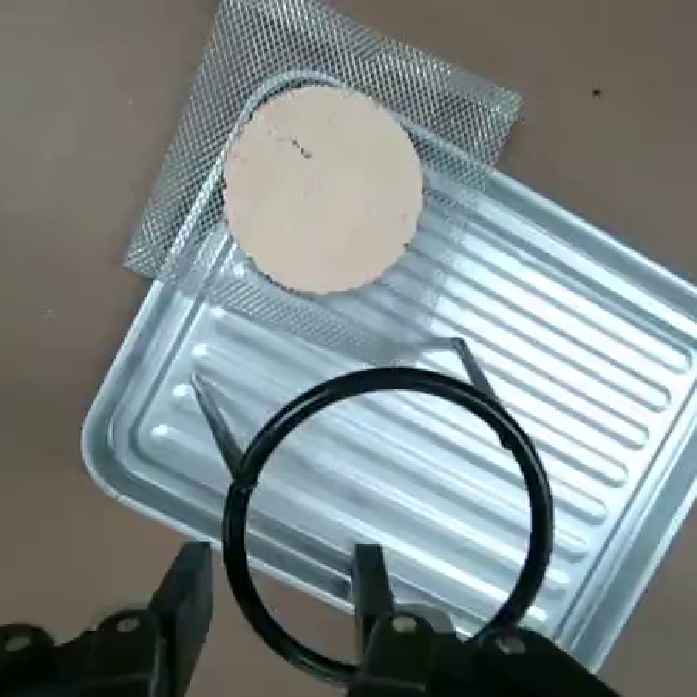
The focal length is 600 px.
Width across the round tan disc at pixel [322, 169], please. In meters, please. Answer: Looks like 0.082 meters.
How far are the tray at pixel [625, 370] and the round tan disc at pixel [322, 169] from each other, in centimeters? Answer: approx 16.5 centimeters
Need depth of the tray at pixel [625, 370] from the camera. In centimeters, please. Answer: It's roughly 27.5 centimeters from the lens.
